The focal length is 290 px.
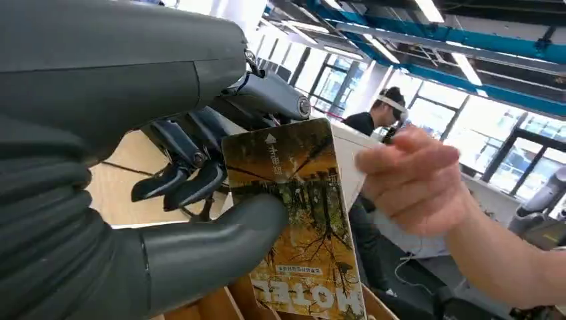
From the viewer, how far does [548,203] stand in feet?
4.905

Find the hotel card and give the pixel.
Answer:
(300, 221)
